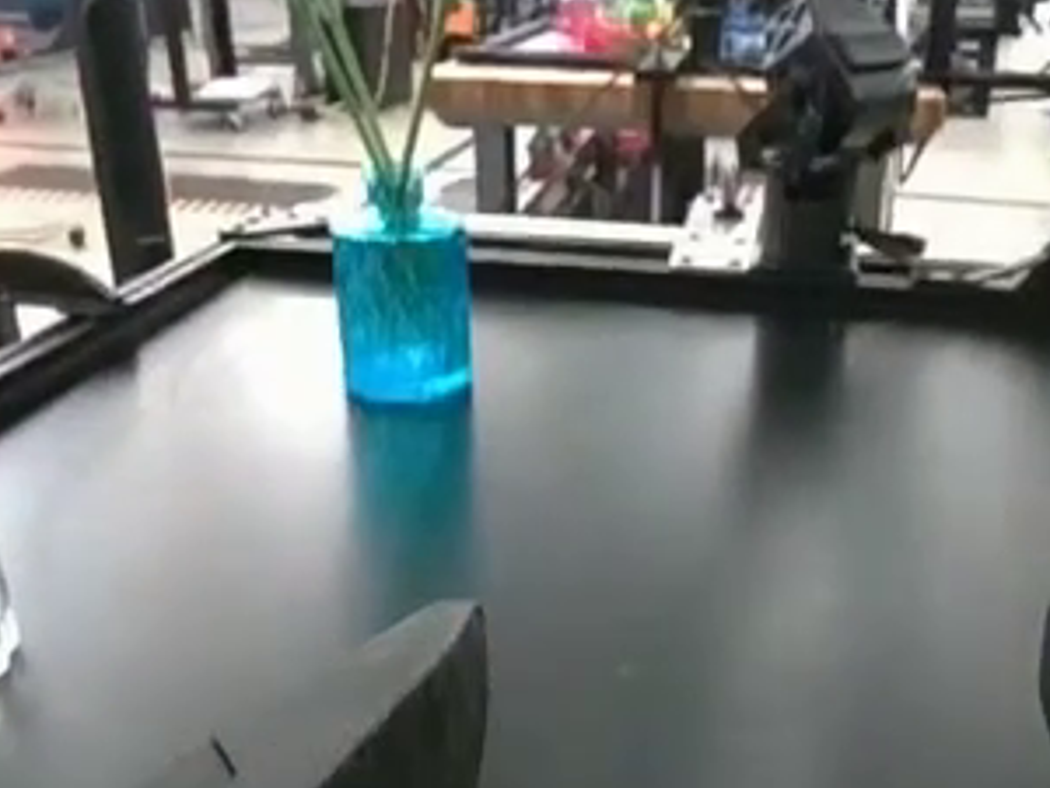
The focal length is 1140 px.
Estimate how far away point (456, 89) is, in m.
1.699
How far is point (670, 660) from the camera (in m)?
0.372
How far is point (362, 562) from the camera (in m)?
0.422
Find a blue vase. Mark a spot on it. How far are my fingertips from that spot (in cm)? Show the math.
Where the fingertips would meet: at (780, 661), depth ≈ 11.0 cm
Blue vase: at (400, 239), depth ≈ 51.9 cm
Ahead = object depth - fingertip depth = 51.9 - 11.0 = 40.9 cm
Right of the fingertips ≈ -13.6 cm
Down from the fingertips ≈ -12.1 cm
Distance = √(ahead² + right² + down²) = √(40.9² + (-13.6)² + (-12.1)²) = 44.8 cm
